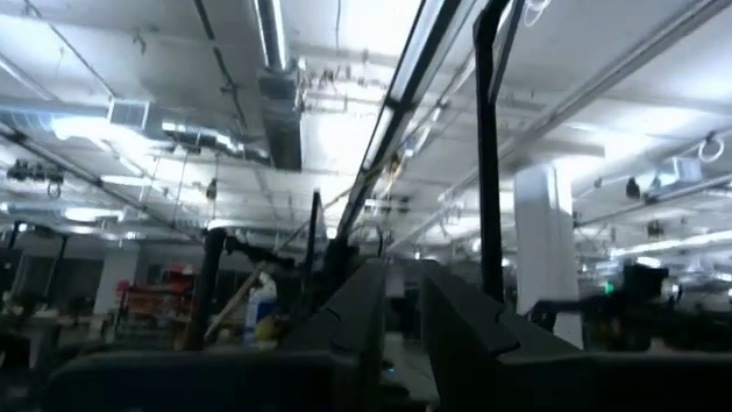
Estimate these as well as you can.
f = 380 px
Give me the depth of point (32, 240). 395 centimeters.
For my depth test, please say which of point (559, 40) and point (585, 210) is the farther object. Point (585, 210).
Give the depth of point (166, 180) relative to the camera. 418 centimeters.
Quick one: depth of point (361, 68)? 246 centimeters.
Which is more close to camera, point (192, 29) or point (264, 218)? Point (192, 29).
